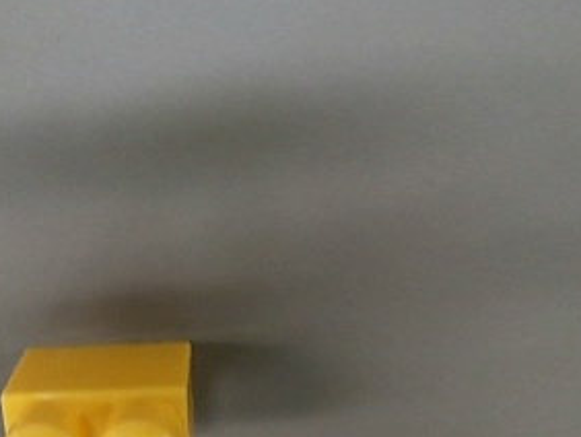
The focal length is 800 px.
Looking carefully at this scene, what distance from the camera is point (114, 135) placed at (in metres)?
0.28

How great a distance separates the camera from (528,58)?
0.28 m

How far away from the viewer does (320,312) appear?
0.986 feet

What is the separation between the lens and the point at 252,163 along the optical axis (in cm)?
28.3

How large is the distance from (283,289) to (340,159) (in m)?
0.05

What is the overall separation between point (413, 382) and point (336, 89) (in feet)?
0.38

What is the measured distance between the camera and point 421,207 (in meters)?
0.29

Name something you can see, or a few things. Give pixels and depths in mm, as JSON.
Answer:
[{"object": "yellow block", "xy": [99, 417], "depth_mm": 260}]

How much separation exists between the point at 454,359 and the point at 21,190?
0.17 metres

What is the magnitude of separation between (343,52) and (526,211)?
8.8cm

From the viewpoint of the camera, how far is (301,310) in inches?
11.79

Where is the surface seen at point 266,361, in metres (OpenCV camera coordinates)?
(-0.010, 0.053, 0.304)

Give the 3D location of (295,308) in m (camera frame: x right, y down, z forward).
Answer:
(0.001, 0.033, 0.299)

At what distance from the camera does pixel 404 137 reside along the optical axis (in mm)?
286

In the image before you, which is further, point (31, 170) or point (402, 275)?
point (402, 275)

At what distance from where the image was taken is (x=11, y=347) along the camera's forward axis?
0.29 meters

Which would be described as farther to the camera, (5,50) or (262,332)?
(262,332)

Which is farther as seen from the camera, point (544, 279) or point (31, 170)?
point (544, 279)
